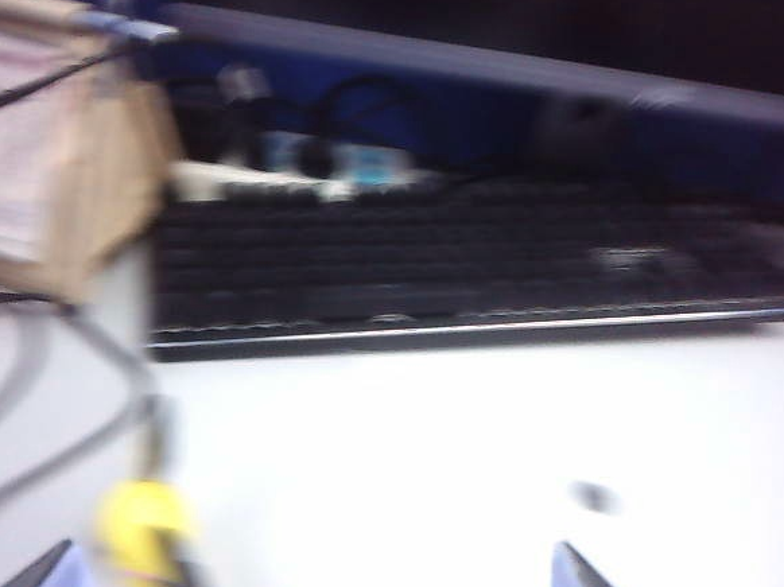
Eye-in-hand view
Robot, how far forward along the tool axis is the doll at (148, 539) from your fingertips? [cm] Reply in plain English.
Counting only the direction the gripper points, the doll at (148, 539) is ahead of the jaw tips by 7.3 centimeters.
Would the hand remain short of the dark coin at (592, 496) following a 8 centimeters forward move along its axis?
Yes.
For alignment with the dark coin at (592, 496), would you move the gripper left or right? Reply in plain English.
Relative to the gripper, the dark coin at (592, 496) is on the right.
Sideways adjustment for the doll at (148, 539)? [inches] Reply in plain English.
The lateral move that lines the hand up with the doll at (148, 539) is 2.5 inches to the left.
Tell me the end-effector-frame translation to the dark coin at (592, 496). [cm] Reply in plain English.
The TCP reaches the dark coin at (592, 496) after a tool-frame translation of 11.3 centimeters to the right, 14.5 centimeters down and 15.1 centimeters forward.
